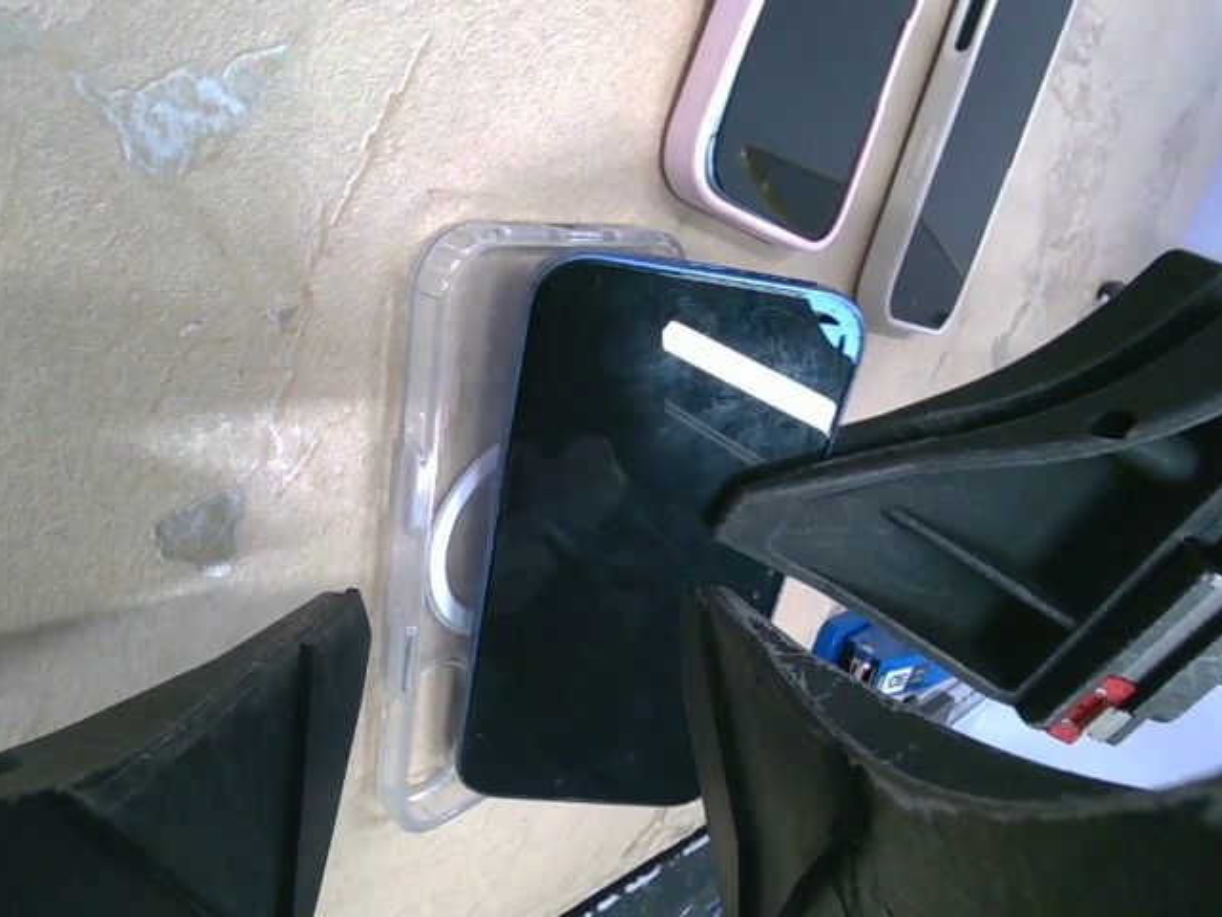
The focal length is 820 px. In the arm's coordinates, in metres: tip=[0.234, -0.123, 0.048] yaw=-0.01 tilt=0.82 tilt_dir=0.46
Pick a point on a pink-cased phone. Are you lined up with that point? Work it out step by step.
Pink-cased phone: pixel (695, 109)
Going straight down, the gripper lands at: (390, 512)
Error right in the picture ≈ 0.081 m
Error up in the picture ≈ 0.077 m
Picture right, in the arm's axes = (cos(yaw), sin(yaw)) = (cos(-0.01), sin(-0.01)) = (1.000, -0.010)
Picture up, in the arm's axes = (-sin(yaw), cos(yaw)) = (0.010, 1.000)
Move = error right × picture right + error up × picture up = 0.081 × (1.000, -0.010) + 0.077 × (0.010, 1.000) = (0.082, 0.076) m
New position = tip + move = (0.234, -0.123) + (0.082, 0.076) = (0.316, -0.047) m
Distance to move = √(0.082² + 0.076²) = 0.112 m
Lined up (within 0.02 m)? 0.112 ≥ 0.02, so no
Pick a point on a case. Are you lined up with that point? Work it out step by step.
Case: pixel (482, 262)
Going straight down, the gripper lands at: (390, 512)
Error right in the picture ≈ 0.027 m
Error up in the picture ≈ 0.049 m
Picture right, in the arm's axes = (cos(yaw), sin(yaw)) = (cos(-0.01), sin(-0.01)) = (1.000, -0.010)
Picture up, in the arm's axes = (-sin(yaw), cos(yaw)) = (0.010, 1.000)
Move = error right × picture right + error up × picture up = 0.027 × (1.000, -0.010) + 0.049 × (0.010, 1.000) = (0.027, 0.049) m
New position = tip + move = (0.234, -0.123) + (0.027, 0.049) = (0.261, -0.074) m
Distance to move = √(0.027² + 0.049²) = 0.056 m
Lined up (within 0.02 m)? 0.056 ≥ 0.02, so no
